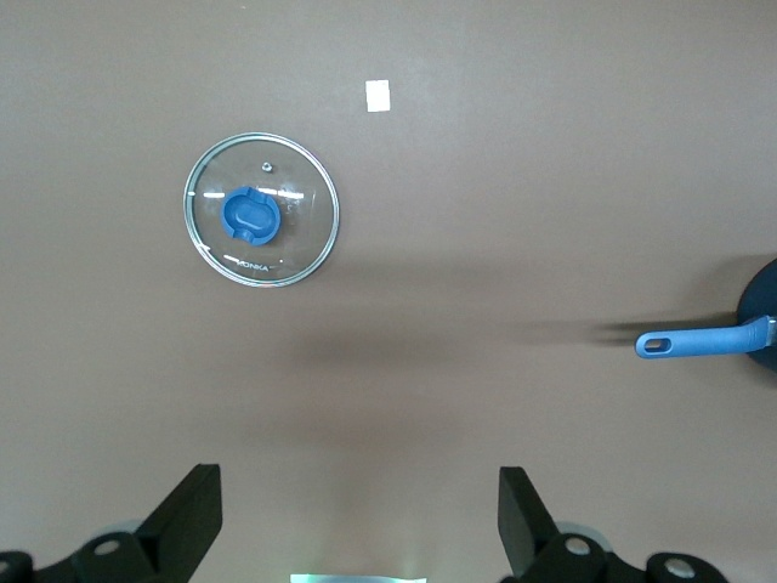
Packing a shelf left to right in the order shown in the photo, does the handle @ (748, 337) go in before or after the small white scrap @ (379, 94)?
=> after
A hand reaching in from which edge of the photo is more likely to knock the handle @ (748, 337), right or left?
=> right
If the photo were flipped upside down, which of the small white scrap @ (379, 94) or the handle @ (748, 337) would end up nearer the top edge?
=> the handle
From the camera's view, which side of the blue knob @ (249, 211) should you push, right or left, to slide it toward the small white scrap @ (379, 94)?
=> left
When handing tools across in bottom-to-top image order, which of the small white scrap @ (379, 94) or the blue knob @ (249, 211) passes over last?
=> the small white scrap
